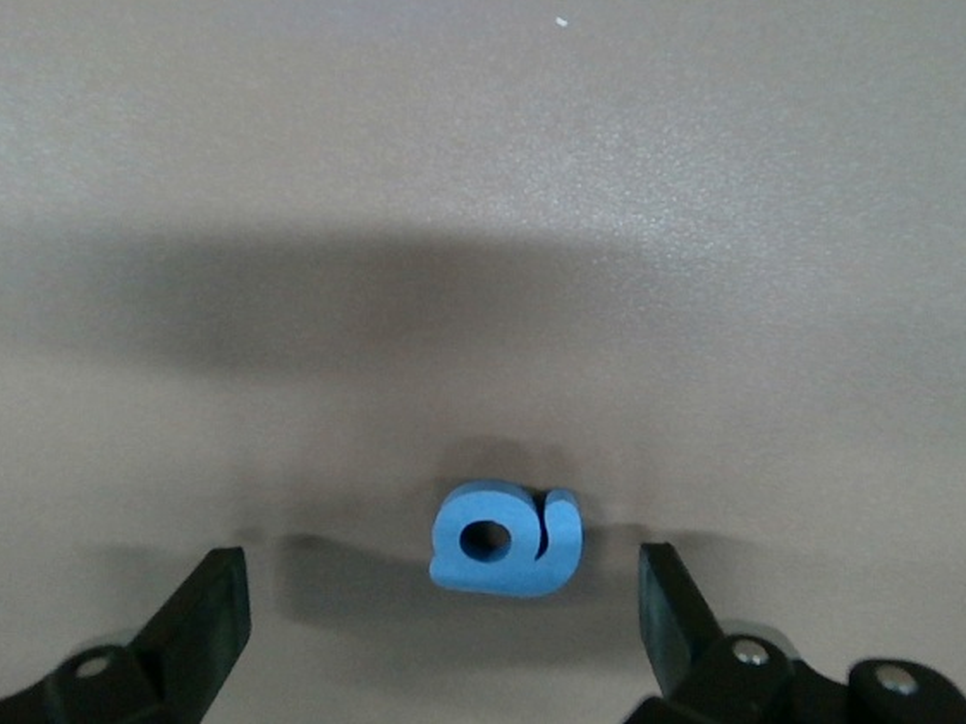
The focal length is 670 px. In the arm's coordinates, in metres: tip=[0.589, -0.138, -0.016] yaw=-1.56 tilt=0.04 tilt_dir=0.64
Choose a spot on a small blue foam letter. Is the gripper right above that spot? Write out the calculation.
Small blue foam letter: pixel (497, 547)
Where the gripper would land: (444, 556)
Error right in the image ≈ 0.013 m
Error up in the image ≈ 0.008 m
Image right, in the arm's axes = (cos(yaw), sin(yaw)) = (cos(-1.56), sin(-1.56)) = (0.011, -1.000)
Image up, in the arm's axes = (-sin(yaw), cos(yaw)) = (1.000, 0.011)
Move = error right * image right + error up * image up = 0.013 * (0.011, -1.000) + 0.008 * (1.000, 0.011) = (0.008, -0.013) m
Target = tip + move = (0.589, -0.138) + (0.008, -0.013) = (0.597, -0.151) m
Length of the move = sqrt(0.008^2 + (-0.013)^2) = 0.015 m
Lined up (within 0.02 m)? 0.015 < 0.02, so yes
